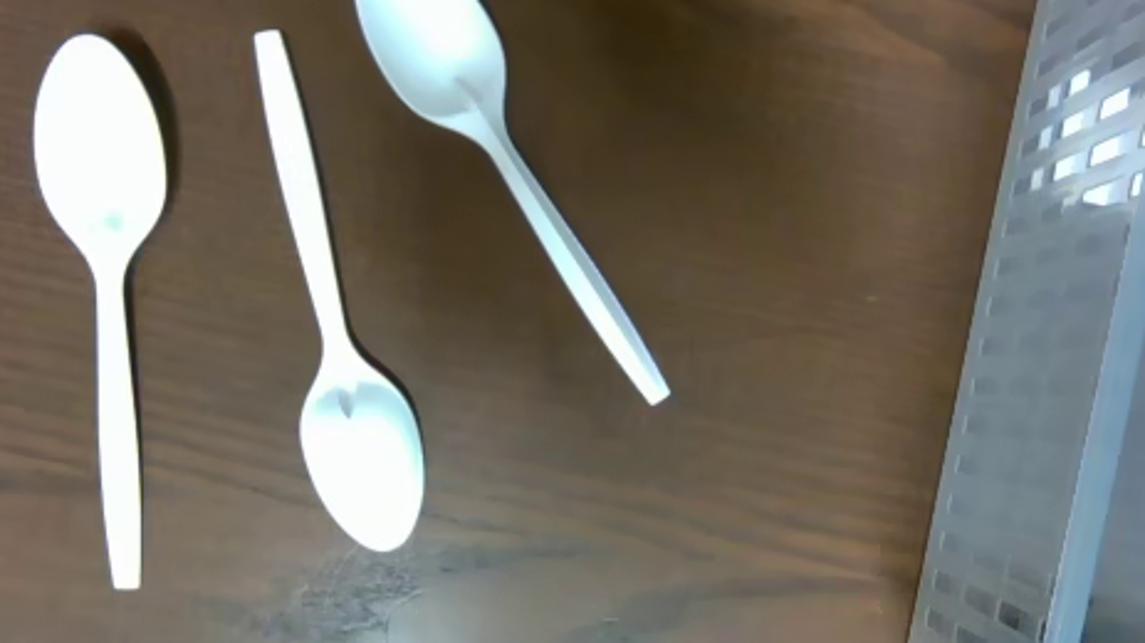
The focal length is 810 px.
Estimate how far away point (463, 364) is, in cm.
26.5
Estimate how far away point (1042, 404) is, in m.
0.232
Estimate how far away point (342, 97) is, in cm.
25.5
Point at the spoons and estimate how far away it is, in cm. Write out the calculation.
Location: (359, 451)
Endpoints: (259, 32), (388, 550)
Size in pixels = √((388 − 259)² + (550 − 32)²) = 534 px
Physical size ≈ 16.9 cm
Depth = focal length × physical size / size in pixels = 810 × 16.9 / 534 = 25.6 cm
